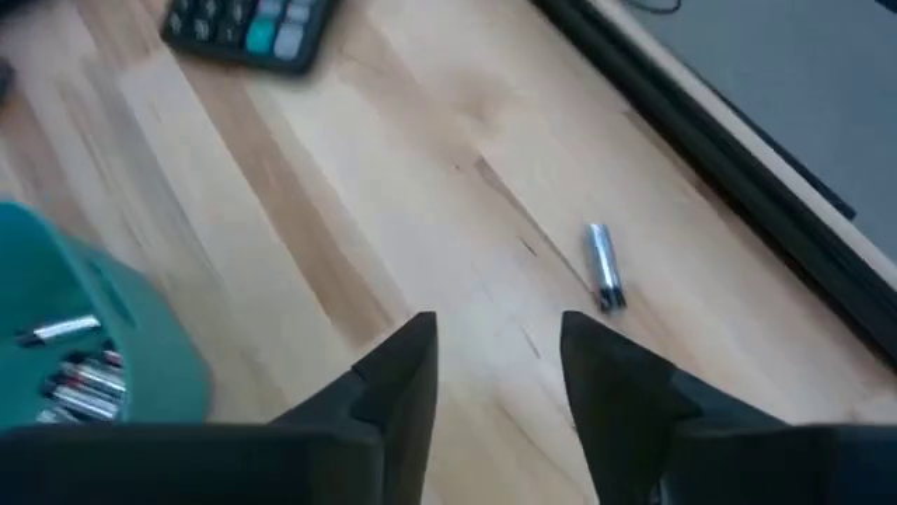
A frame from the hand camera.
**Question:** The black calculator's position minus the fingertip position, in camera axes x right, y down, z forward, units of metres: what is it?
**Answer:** [-0.142, -0.172, 0.202]

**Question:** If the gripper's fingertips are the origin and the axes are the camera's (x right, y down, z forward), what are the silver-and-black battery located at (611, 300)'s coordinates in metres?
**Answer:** [0.075, 0.005, 0.138]

